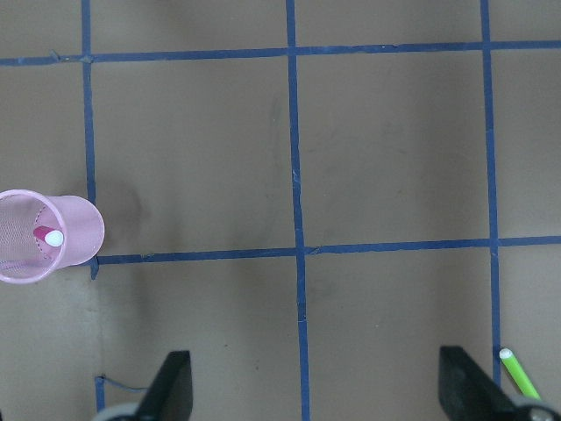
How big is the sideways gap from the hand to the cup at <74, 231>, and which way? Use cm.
left: 21.8 cm
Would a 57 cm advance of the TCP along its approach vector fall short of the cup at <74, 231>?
no
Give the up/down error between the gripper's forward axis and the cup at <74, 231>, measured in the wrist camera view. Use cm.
up: 0.9 cm
